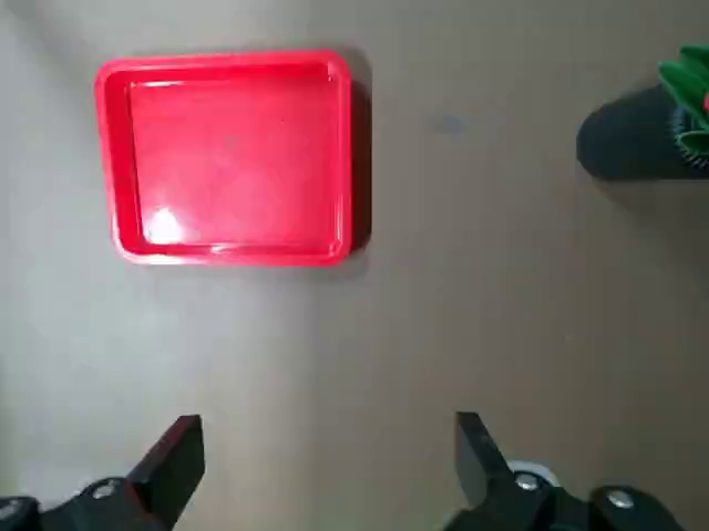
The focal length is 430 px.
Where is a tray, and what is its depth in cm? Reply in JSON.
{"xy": [233, 166], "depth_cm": 57.2}
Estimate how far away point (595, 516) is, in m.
0.090
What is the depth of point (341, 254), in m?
0.548
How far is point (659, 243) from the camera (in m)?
0.534
